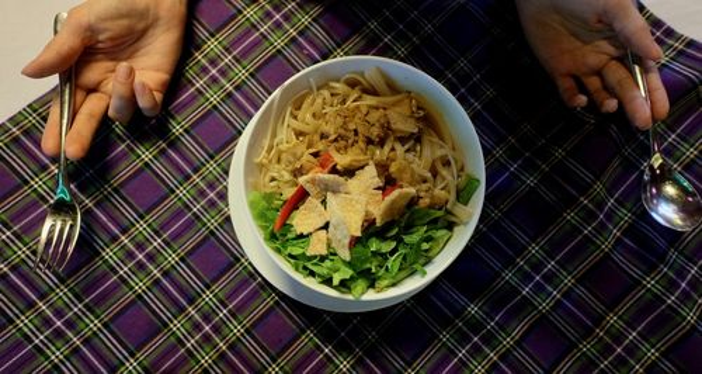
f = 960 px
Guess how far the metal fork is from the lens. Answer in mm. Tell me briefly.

Somewhere near 674 millimetres.

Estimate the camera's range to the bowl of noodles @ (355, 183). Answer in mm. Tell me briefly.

643 millimetres from the camera.

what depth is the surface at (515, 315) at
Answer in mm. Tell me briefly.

Roughly 696 millimetres.

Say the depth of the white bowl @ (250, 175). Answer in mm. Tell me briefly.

657 millimetres from the camera.

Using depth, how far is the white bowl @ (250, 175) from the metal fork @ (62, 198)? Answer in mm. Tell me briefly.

About 136 millimetres apart.

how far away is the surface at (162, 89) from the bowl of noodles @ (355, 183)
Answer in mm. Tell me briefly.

Close to 167 millimetres.

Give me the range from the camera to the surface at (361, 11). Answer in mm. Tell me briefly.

Depth: 737 millimetres.

